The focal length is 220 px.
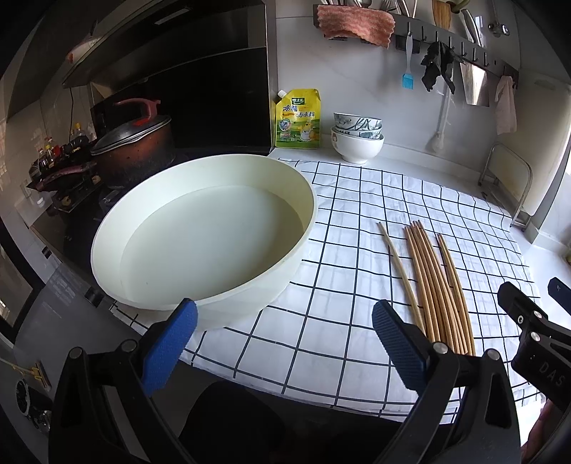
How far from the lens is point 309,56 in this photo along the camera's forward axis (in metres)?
0.422

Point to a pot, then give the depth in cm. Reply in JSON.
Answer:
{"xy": [135, 150], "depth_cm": 29.8}

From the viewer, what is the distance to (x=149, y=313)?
14.1 cm

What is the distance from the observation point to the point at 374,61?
384 millimetres

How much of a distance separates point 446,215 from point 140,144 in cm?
59.2

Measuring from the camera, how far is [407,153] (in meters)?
0.516

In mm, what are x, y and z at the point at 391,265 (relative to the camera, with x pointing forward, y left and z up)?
(265, -141, -34)

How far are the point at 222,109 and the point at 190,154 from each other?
6.79 inches

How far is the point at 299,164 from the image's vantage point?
1.493 ft

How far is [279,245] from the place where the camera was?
0.261 meters

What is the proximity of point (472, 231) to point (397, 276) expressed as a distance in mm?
240

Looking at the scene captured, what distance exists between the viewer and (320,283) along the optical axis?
0.247 metres

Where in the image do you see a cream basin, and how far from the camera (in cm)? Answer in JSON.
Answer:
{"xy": [200, 232], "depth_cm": 28.1}

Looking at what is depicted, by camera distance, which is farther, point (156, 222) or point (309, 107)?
point (309, 107)

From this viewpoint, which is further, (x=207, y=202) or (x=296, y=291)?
(x=207, y=202)

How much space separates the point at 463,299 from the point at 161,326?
12.46 inches

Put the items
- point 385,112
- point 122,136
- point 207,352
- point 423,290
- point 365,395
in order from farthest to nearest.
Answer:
point 385,112 → point 122,136 → point 423,290 → point 207,352 → point 365,395

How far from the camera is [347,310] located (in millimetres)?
218

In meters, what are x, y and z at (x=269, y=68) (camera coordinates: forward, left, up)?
(0.411, 0.039, 0.417)
